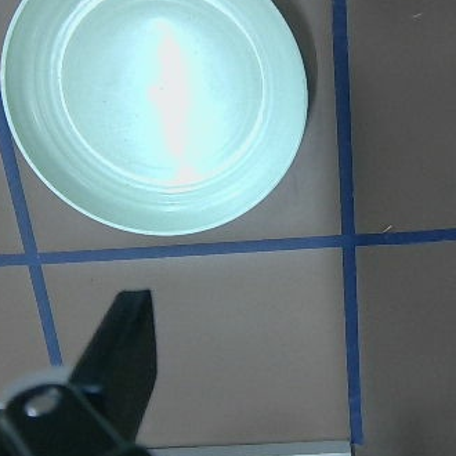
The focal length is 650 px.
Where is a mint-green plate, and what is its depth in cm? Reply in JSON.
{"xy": [154, 75], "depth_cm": 43.1}
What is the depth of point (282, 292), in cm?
49.7
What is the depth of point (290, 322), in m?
0.51
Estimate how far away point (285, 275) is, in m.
0.49
